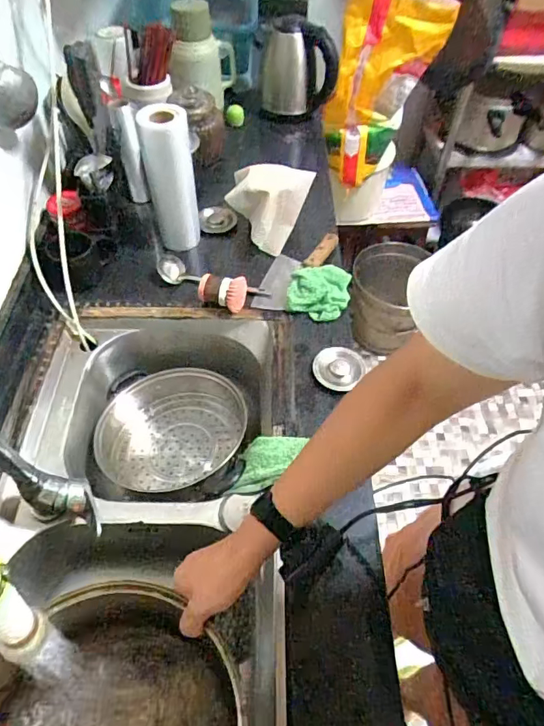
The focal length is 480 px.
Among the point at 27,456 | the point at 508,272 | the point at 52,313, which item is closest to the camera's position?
the point at 508,272

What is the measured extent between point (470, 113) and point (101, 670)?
1.882 m

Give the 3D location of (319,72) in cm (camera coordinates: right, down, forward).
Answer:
(11.0, -67.7, 110.4)

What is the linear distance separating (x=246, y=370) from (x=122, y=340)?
0.749 feet

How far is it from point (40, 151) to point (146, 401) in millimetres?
517

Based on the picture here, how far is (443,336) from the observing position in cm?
34.1

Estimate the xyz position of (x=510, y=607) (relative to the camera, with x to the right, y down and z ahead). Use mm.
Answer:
(197, 202, 407)

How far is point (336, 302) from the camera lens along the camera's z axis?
33.03 inches

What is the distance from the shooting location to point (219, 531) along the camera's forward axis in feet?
2.197

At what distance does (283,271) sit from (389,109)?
29.19 inches

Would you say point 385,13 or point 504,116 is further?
point 504,116

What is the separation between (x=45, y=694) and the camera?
519mm

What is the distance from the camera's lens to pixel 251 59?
122.8 centimetres

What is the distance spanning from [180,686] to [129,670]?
61 mm

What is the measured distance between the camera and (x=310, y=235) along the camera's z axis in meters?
1.537

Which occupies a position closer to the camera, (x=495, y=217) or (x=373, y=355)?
(x=495, y=217)

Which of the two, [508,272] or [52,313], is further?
[52,313]

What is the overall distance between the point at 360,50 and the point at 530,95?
26.83 inches

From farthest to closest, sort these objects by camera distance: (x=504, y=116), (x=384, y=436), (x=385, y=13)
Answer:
1. (x=504, y=116)
2. (x=385, y=13)
3. (x=384, y=436)

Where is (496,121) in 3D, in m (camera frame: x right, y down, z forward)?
(0.715, -0.771, 1.520)

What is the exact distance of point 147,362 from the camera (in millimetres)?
888

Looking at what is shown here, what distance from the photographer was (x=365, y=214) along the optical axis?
1573 mm

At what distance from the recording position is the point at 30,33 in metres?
0.788
